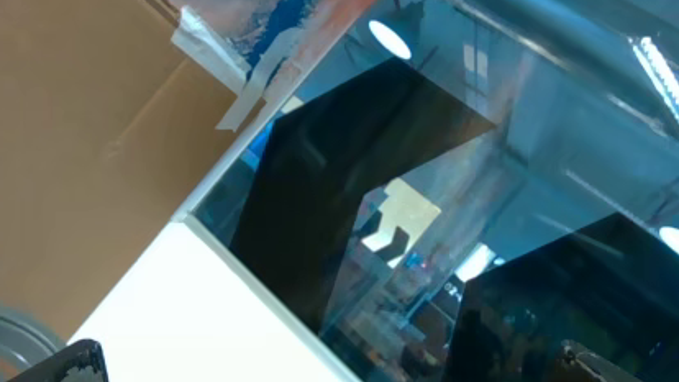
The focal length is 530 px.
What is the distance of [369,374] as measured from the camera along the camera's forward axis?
780 mm

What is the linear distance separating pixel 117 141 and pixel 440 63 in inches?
20.31

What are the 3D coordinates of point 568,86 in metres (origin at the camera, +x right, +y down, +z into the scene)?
(0.943, -0.435, 2.220)

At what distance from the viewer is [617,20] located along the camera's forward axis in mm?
2250

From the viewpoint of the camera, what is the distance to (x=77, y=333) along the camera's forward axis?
33.69 inches

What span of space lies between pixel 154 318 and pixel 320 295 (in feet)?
0.881

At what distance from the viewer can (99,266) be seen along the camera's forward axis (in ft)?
2.589

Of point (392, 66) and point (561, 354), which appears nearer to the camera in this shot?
point (561, 354)

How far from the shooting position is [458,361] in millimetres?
758

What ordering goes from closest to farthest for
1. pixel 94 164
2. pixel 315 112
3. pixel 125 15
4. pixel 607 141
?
pixel 125 15 < pixel 94 164 < pixel 315 112 < pixel 607 141

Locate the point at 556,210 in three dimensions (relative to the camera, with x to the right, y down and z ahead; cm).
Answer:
(31.4, 2.8, 78.1)

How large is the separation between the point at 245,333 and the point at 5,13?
53.6 cm

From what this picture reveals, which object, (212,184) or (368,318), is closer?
(368,318)

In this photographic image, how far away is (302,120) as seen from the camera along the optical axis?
898mm

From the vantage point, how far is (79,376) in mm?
86

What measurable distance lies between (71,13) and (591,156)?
6.664ft

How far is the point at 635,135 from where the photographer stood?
2117 mm

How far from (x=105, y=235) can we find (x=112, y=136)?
0.180 metres

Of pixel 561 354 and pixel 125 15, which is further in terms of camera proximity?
pixel 125 15

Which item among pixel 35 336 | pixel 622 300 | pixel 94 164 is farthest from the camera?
pixel 622 300

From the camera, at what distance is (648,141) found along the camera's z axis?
210.2cm

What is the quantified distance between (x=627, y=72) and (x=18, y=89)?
227.5 cm

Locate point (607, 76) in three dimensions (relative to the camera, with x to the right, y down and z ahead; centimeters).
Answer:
(109.7, -47.2, 220.2)
